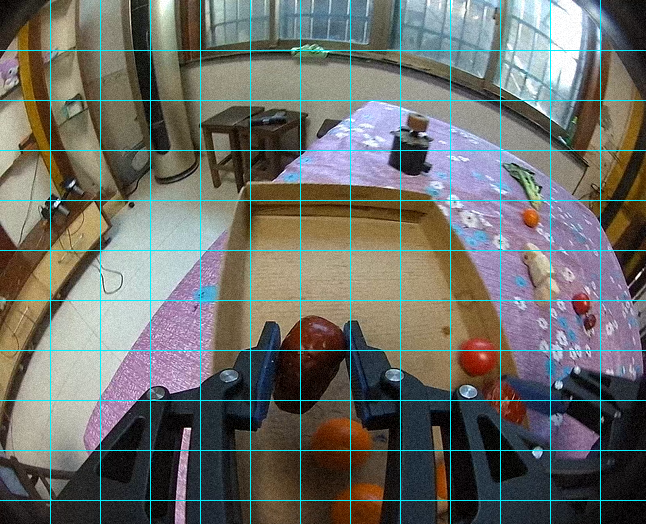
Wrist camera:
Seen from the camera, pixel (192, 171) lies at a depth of 1684 mm.
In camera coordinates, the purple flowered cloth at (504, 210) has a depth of 307 mm.
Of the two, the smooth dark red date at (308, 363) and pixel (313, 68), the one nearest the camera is the smooth dark red date at (308, 363).
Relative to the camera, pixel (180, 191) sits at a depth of 1536 mm.
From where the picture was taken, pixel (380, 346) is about 171 mm away.
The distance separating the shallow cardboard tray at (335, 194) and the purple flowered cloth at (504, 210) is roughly 303 mm.
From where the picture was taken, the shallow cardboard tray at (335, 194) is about 235 mm away.
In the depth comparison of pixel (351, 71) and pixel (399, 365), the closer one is pixel (399, 365).
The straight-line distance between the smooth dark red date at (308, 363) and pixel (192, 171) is 1982 mm.
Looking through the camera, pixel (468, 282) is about 195 mm away.
